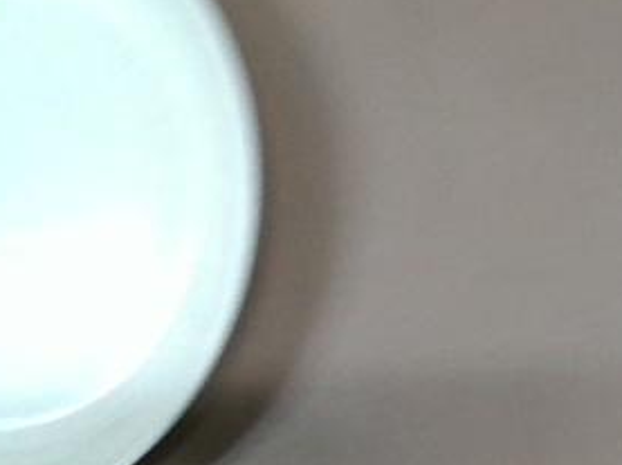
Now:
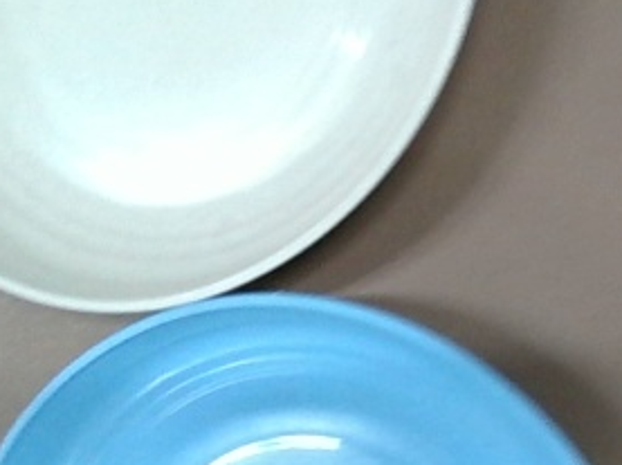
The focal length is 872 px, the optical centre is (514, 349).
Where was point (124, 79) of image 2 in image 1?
out of view
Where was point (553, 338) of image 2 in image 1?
out of view
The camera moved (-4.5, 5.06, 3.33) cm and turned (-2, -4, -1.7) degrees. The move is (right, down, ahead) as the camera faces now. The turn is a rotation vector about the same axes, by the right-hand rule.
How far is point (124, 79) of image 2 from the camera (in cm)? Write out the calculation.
Match in image 1: out of view, so can't triangulate
Estimated depth ≈ 24.6 cm
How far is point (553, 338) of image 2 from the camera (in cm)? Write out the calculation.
Match in image 1: out of view, so can't triangulate
Estimated depth ≈ 22.9 cm
